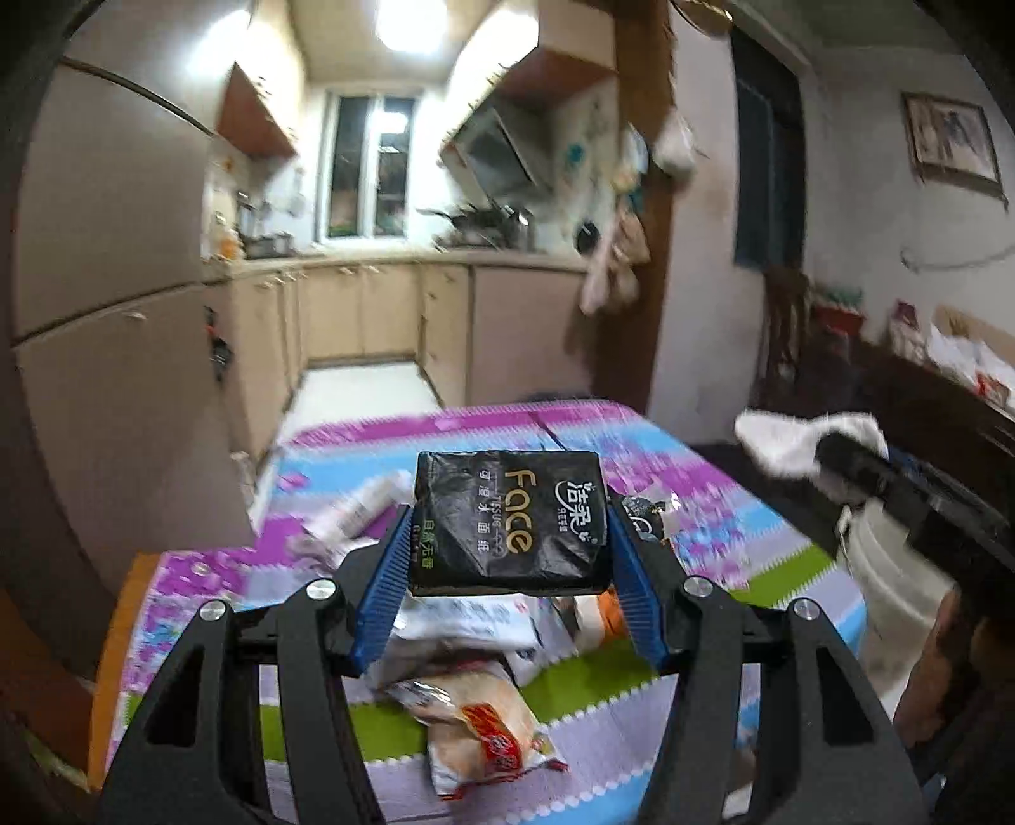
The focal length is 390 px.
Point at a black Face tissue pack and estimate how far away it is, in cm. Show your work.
Position in the image: (508, 518)
Edge pixels: (413, 523), (607, 523)
Span in pixels = 607 - 413 = 194 px
Physical span ≈ 5.9 cm
Depth = focal length * physical span / span in pixels = 390 * 5.9 / 194 = 11.9 cm
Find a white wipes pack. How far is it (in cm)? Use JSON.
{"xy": [470, 619], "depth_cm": 22.3}
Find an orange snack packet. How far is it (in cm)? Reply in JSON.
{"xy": [489, 737], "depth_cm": 15.2}
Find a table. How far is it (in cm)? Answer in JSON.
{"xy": [210, 591], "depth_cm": 29.5}
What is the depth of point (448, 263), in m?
1.49
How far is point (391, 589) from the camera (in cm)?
8.8
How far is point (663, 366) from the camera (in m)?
1.28
